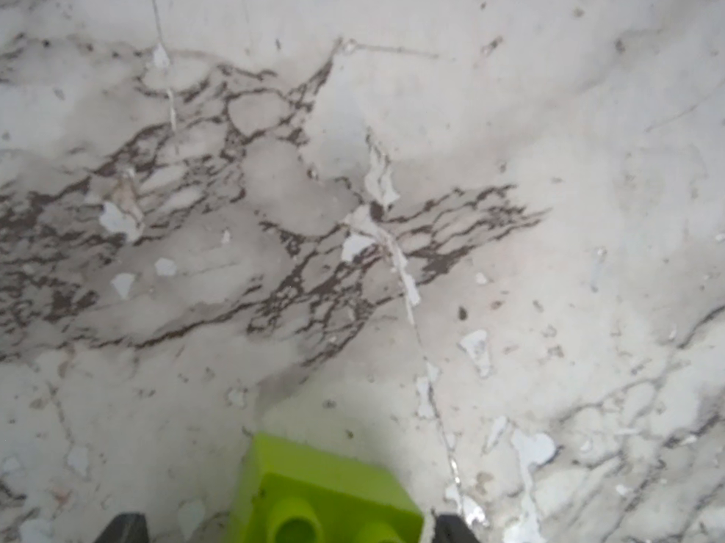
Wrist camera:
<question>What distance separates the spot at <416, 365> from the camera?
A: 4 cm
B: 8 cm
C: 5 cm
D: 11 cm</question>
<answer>D</answer>
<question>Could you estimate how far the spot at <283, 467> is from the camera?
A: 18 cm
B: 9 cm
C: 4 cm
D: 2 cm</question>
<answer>B</answer>
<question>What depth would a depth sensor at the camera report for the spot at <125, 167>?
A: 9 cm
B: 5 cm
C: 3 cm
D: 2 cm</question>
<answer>A</answer>
